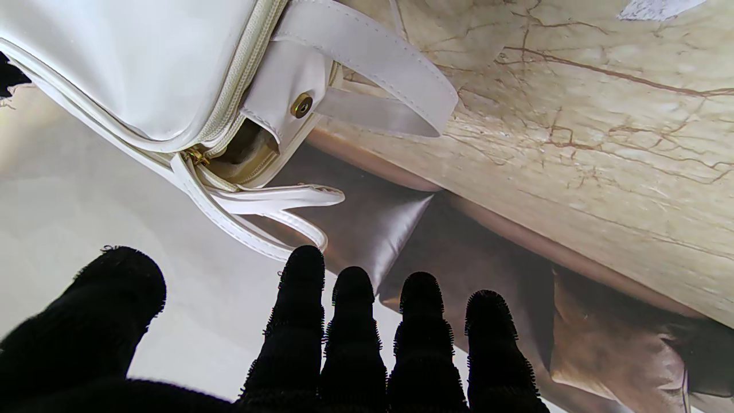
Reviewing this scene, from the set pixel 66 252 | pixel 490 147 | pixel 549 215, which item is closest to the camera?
pixel 490 147

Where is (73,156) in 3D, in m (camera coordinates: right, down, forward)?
(-0.625, -0.133, 0.679)

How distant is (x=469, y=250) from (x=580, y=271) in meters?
0.16

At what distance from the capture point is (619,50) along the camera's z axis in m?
0.13

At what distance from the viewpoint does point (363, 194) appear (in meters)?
0.55

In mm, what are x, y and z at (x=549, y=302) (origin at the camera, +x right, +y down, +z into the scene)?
(285, 126, 465)

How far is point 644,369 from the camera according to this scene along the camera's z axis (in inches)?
16.79

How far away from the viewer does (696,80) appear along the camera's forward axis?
0.12m

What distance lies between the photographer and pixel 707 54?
11.3 centimetres

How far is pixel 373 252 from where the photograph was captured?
52.6cm

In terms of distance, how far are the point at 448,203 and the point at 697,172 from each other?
13.96 inches

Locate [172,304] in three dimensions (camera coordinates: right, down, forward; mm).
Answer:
(-336, 158, 564)

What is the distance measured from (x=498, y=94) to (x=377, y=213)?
0.35 meters

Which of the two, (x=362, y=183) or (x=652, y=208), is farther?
(x=362, y=183)

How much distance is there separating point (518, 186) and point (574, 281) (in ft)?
0.76

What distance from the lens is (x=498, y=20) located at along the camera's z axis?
0.15 meters

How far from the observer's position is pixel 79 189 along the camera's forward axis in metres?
0.66

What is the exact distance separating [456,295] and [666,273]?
0.816 feet

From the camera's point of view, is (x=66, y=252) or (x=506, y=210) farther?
(x=66, y=252)

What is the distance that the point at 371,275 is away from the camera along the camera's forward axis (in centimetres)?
51.8

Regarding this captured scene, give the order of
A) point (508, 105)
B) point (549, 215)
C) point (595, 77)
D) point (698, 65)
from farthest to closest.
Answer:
point (549, 215)
point (508, 105)
point (595, 77)
point (698, 65)

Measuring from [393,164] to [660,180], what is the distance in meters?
0.38

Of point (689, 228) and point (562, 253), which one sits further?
point (562, 253)
